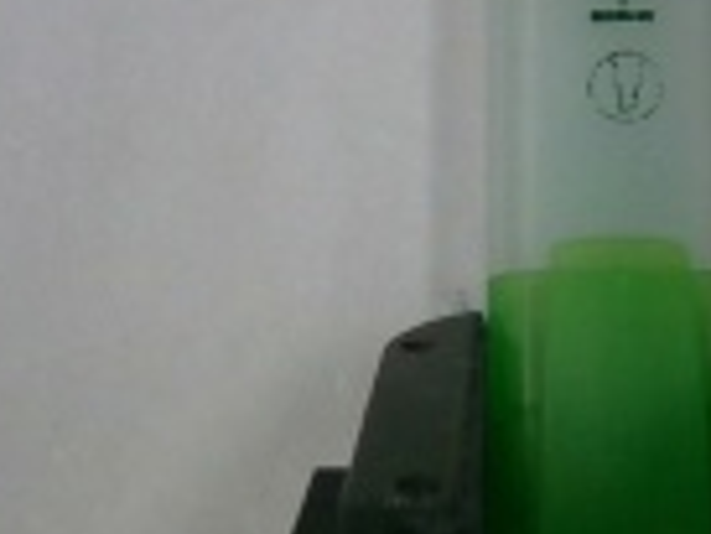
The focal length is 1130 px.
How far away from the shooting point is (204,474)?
0.382 ft

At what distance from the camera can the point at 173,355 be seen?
0.393 ft

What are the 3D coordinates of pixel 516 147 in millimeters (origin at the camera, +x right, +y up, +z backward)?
(13, 10, -90)

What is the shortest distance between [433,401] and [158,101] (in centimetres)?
5.8

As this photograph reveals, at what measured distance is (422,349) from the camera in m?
0.094

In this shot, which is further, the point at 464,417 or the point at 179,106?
the point at 179,106

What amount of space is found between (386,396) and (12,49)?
69 millimetres

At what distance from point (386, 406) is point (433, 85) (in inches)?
1.95

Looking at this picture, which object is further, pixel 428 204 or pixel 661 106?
pixel 428 204

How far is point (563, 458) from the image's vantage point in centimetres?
8.3

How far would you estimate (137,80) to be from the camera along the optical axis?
12.7 cm

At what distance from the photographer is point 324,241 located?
12.0 centimetres

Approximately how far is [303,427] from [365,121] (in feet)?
0.109

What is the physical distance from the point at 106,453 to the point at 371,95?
46 millimetres

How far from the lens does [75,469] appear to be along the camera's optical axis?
119 mm

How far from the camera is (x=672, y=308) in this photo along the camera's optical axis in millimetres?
85

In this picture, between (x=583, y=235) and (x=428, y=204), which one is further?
(x=428, y=204)

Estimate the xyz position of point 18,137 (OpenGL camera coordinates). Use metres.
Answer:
(-0.035, 0.014, -0.128)

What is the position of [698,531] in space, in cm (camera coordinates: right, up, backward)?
(2.6, -2.0, -8.1)

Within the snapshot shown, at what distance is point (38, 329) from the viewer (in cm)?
12.3

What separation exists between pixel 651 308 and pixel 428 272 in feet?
0.120
